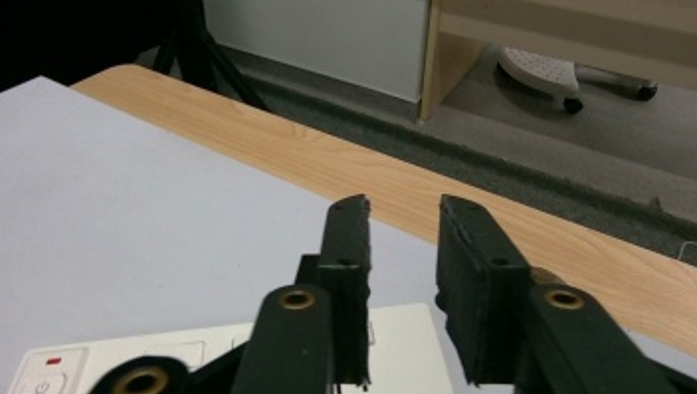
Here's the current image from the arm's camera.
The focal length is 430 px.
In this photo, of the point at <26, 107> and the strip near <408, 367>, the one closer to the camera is the strip near <408, 367>.
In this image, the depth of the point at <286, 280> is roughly 283 mm.
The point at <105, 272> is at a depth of 292 mm.
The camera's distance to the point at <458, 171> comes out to 1327 mm.
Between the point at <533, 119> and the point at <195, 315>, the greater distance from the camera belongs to the point at <533, 119>.
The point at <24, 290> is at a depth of 283 mm.
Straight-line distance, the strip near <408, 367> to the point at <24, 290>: 250 mm.
